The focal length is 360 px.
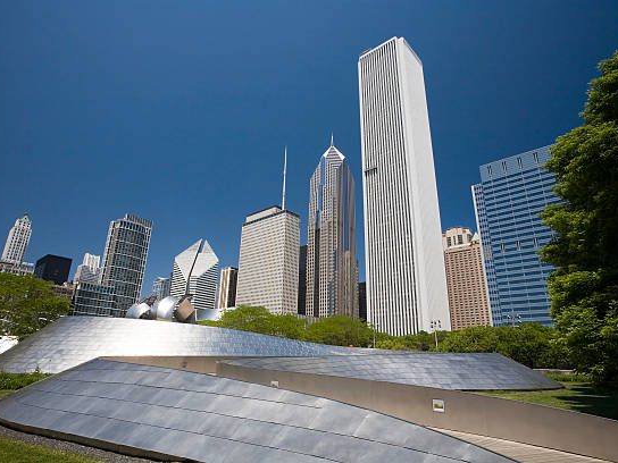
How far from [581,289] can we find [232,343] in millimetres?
23569

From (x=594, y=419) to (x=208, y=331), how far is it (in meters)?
25.8

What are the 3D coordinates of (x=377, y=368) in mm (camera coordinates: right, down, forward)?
(3860, 7756, 20420)

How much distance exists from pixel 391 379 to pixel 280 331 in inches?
1571

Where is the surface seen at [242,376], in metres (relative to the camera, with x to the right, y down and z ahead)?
(-3.07, 6.64, 16.34)

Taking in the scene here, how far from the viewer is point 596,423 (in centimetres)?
805

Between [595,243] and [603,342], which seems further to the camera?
[595,243]

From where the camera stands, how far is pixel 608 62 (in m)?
16.0

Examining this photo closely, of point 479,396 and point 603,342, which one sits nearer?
point 479,396

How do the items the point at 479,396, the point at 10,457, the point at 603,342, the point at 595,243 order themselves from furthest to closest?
the point at 595,243
the point at 603,342
the point at 479,396
the point at 10,457

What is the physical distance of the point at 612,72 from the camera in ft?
49.0

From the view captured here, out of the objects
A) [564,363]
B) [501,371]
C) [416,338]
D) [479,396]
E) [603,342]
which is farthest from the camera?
[416,338]

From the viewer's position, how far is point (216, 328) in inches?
1156

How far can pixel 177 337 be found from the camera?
2742 centimetres

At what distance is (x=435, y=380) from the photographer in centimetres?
2087

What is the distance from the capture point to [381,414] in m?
6.62

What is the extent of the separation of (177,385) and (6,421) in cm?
470

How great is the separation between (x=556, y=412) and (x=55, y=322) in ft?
106

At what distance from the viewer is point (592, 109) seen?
1700cm

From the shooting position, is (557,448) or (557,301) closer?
(557,448)

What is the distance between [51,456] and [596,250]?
60.1 feet

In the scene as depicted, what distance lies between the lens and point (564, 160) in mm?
16397

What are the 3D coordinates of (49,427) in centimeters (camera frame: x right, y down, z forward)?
(-602, 454, 812)
